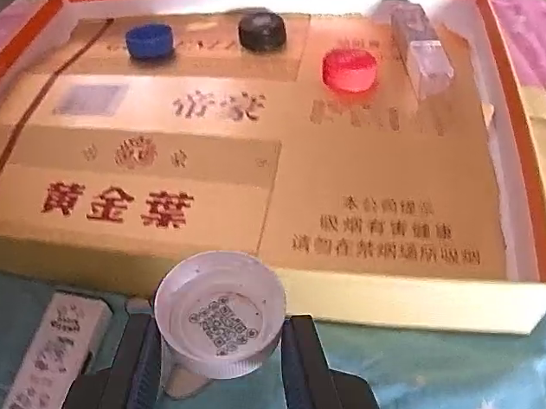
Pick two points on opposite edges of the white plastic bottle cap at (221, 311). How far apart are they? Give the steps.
Actual span ≈ 3.1 cm
Opposite edges: (202, 253), (243, 375)
Apparent span = √((243 - 202)² + (375 - 253)²) = 129 px
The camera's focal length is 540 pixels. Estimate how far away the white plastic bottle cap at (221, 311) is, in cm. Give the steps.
Depth = focal length · actual span / apparent span = 540 · 3.1 / 129 = 13.0 cm
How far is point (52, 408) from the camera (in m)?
0.17
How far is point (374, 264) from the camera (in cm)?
20.5
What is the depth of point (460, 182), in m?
0.23
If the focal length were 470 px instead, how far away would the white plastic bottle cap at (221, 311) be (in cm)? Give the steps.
Depth = focal length · actual span / apparent span = 470 · 3.1 / 129 = 11.3 cm
